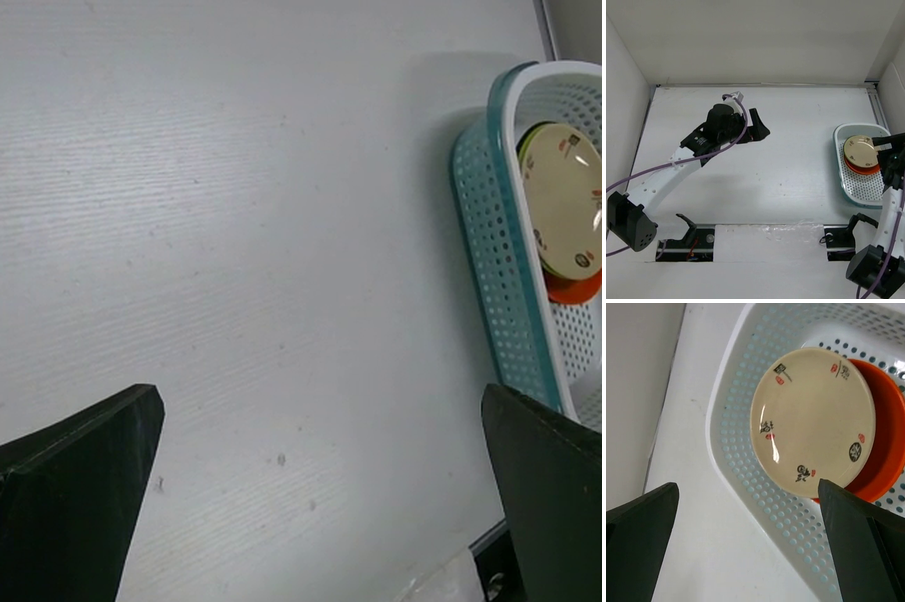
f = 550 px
Q: sideways move needed to align with the bin at (490, 259)? Answer in a sentence.
A: It comes to 6 inches right.
Q: Ignoring left-right and up-down, how far ahead of the fingers along the gripper's axis is the bin at (490, 259)? Tell me briefly.
A: 11 inches.
